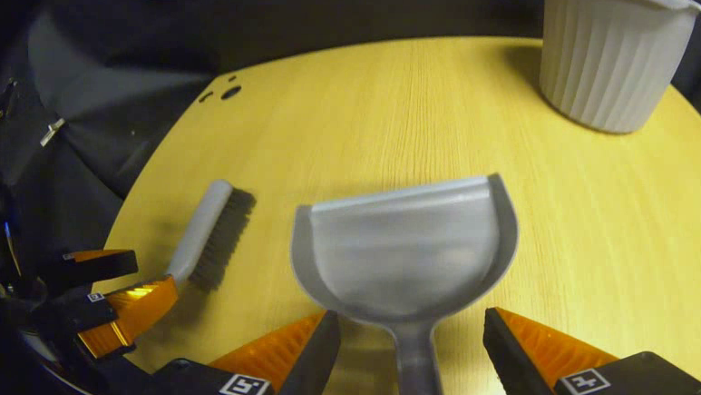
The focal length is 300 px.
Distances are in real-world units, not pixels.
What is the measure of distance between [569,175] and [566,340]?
19.6 centimetres

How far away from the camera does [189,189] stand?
363 mm

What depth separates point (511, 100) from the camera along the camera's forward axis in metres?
0.287

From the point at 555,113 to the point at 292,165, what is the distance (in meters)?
0.311

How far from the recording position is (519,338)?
0.095m

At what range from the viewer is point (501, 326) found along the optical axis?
10.8cm

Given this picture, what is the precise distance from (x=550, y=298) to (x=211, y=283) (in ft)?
0.997

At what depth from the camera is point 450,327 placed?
0.180 metres

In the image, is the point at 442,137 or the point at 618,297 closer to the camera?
the point at 618,297

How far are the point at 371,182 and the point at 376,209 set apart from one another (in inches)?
1.78

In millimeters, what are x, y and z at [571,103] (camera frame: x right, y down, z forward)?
(230, -115, 227)

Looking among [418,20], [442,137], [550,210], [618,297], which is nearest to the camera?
[618,297]

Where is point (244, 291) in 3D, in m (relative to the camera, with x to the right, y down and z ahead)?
(-0.103, 0.099, 0.247)

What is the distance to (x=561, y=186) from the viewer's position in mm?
208

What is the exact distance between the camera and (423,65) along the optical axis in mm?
374

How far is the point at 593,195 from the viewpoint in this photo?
0.192m

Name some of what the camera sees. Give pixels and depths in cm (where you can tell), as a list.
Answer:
- small broom (208, 236)
- white ribbed garbage bin (609, 45): 13.7 cm
- grey dustpan (407, 263)

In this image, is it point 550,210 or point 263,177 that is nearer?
point 550,210
